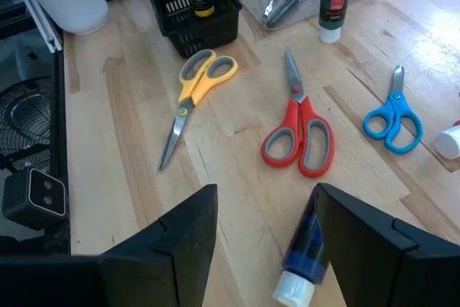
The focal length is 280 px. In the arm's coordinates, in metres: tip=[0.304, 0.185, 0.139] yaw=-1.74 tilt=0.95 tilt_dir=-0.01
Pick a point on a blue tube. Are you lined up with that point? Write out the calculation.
Blue tube: at (305, 256)
Spot straight below the gripper: (294, 262)
Gap right in the picture ≈ 0.009 m
Gap up in the picture ≈ 0.003 m
Picture right, in the arm's axes = (cos(yaw), sin(yaw)) = (cos(-1.74), sin(-1.74)) = (-0.168, -0.986)
Picture up, in the arm's axes = (-sin(yaw), cos(yaw)) = (0.986, -0.168)
Move = gap right * picture right + gap up * picture up = 0.009 * (-0.168, -0.986) + 0.003 * (0.986, -0.168) = (0.001, -0.009) m
New position = tip + move = (0.304, 0.185) + (0.001, -0.009) = (0.305, 0.176) m
Distance to move = sqrt(0.001^2 + (-0.009)^2) = 0.009 m
Lined up (within 0.02 m)? 0.009 < 0.02, so yes
